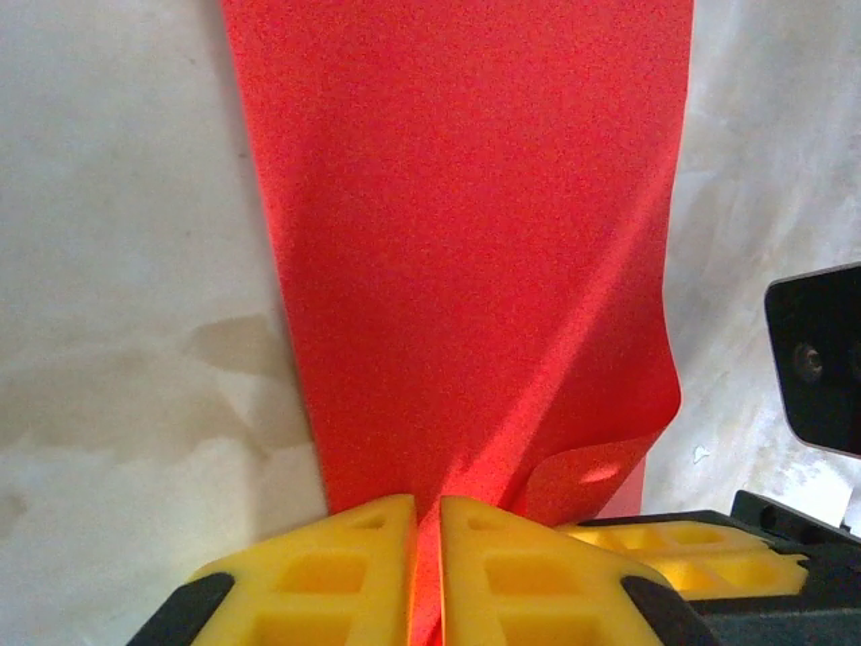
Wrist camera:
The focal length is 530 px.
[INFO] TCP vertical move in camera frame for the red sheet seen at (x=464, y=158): Up
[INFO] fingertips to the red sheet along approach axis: 14 mm
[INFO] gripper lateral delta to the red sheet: 6 mm right
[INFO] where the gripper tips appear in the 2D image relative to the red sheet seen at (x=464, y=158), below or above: Below
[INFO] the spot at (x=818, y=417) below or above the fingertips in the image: Above
